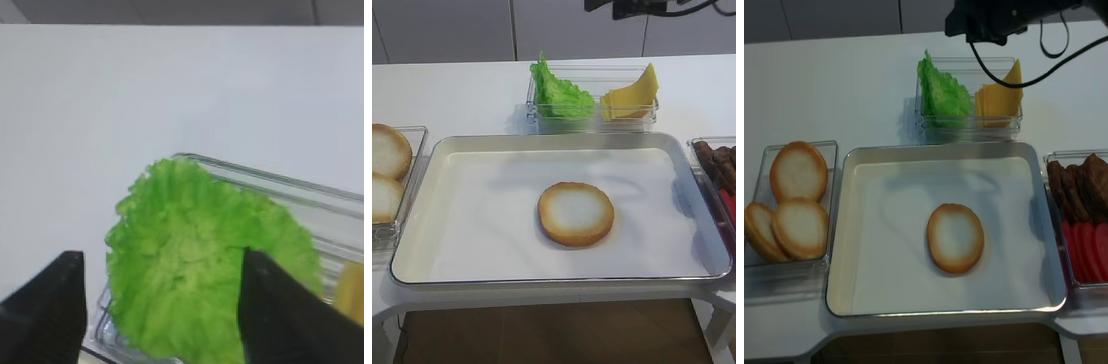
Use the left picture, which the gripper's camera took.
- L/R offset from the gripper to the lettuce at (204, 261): 2.7 cm to the right
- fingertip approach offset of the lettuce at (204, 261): 14.3 cm
